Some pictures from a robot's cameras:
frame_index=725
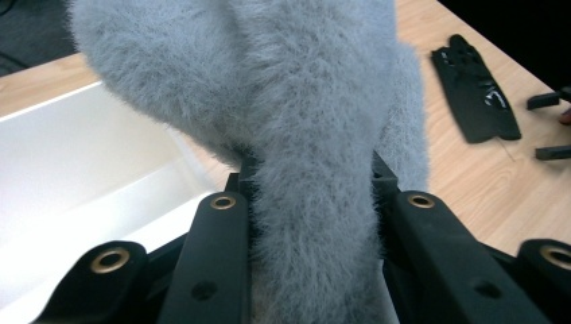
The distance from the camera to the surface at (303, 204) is 8cm.
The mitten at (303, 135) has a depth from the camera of 8cm.
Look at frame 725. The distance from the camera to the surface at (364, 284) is 8cm.
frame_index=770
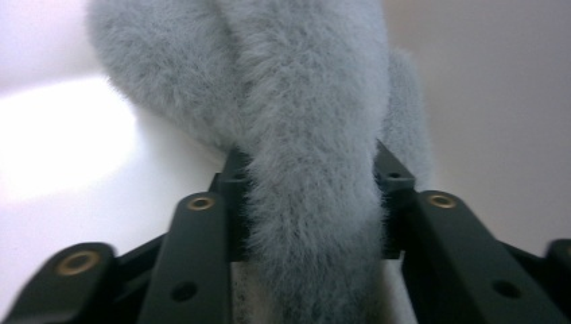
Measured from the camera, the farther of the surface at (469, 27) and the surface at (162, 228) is the surface at (469, 27).
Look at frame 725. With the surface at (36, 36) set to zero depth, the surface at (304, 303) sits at -126cm.
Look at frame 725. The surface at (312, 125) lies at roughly 8cm from the camera.
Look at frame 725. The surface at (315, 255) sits 7cm from the camera.
